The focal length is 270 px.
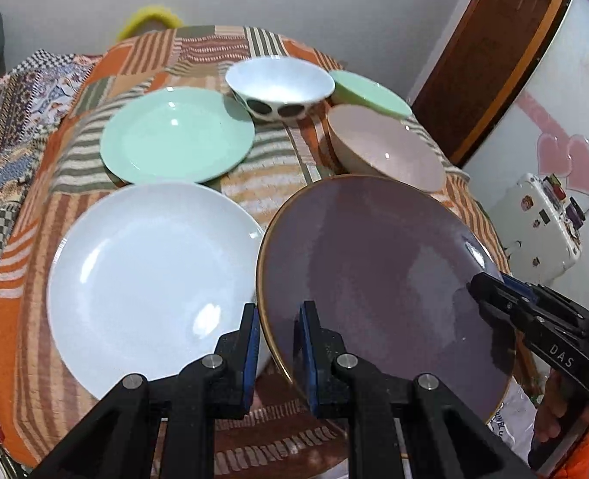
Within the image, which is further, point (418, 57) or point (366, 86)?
point (418, 57)

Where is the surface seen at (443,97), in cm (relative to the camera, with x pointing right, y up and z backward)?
(124.2, 116.7, -170.9)

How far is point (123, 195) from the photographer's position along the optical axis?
7.85 inches

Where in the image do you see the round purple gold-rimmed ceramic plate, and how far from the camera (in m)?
[373, 274], 0.159 m

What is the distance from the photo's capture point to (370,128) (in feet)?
1.058

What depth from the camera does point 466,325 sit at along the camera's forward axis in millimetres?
156

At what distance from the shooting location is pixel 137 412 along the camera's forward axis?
1.95 inches

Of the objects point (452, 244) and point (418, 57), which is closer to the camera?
point (452, 244)

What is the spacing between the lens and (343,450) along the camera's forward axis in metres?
0.153

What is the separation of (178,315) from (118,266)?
6.6cm

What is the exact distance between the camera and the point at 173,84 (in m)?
0.345

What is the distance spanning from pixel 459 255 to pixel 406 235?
5.4 centimetres

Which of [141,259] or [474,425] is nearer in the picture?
[474,425]

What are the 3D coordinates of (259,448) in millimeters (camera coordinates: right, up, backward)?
(-23, -144, -140)

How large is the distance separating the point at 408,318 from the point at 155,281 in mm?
187

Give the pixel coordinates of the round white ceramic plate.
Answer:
(148,274)

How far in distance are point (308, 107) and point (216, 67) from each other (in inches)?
12.45

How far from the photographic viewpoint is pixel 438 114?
180.7cm

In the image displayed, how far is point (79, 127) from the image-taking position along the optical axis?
0.847ft
